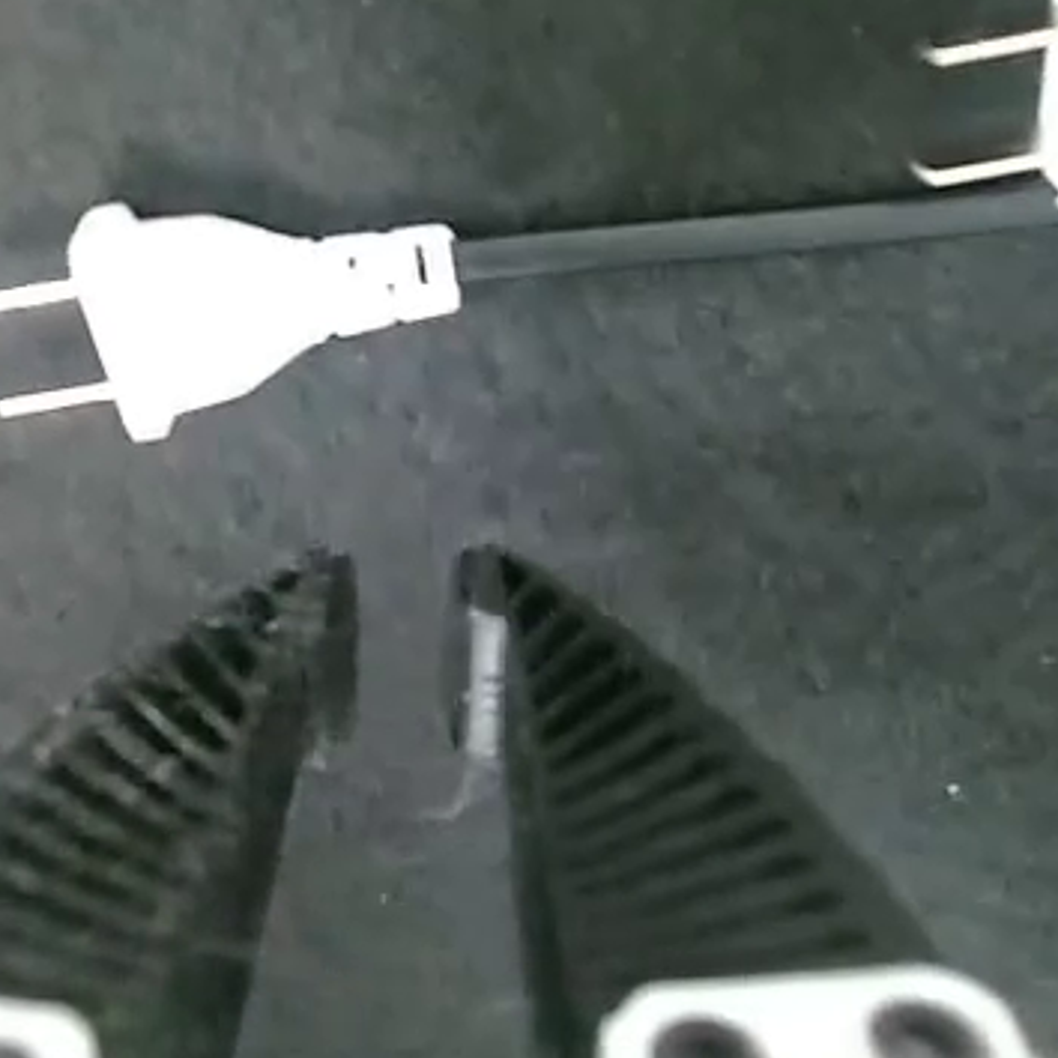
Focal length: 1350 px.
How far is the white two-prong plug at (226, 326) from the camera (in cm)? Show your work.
Physical span ~ 2.2 cm
Endpoints: (179, 216), (253, 389)
Span in the image = sqrt((253 - 179)**2 + (389 - 216)**2) = 188 px
Distance from the camera = focal length * physical span / span in the image = 1350 * 2.2 / 188 = 15.8 cm
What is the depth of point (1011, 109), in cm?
14.1
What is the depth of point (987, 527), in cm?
16.5
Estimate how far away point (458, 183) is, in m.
0.149
